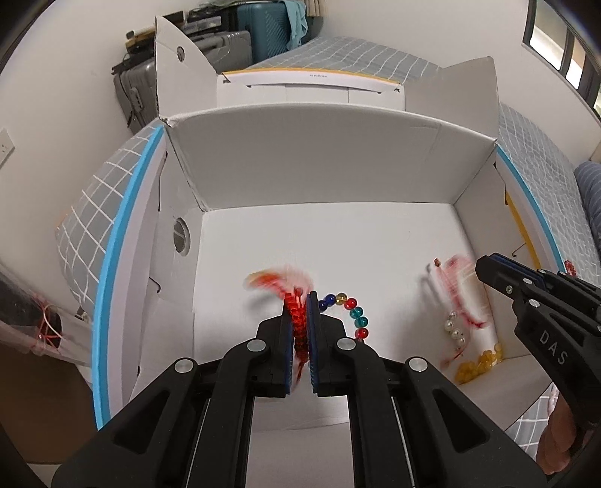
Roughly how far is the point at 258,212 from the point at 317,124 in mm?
112

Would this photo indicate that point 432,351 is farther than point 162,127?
Yes

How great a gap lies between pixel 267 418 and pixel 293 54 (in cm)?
98.9

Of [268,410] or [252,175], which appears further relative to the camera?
[252,175]

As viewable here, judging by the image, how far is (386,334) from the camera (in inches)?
7.27

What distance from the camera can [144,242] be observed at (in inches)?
4.53

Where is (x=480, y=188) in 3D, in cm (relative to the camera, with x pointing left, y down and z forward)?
(-21.7, -6.9, 20.6)

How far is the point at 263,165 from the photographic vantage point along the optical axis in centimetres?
19.4

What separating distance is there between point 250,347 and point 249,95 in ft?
1.241

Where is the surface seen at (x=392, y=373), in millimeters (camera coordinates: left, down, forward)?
(-31, 42, 64)

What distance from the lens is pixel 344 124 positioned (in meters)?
0.163

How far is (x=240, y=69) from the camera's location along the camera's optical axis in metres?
0.610

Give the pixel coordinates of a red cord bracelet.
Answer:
(297, 323)

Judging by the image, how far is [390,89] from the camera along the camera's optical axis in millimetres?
330

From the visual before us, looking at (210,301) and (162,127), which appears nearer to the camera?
(162,127)

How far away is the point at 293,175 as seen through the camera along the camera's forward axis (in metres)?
0.209

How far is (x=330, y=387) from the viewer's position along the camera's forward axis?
0.203 feet

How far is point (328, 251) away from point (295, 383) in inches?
4.89
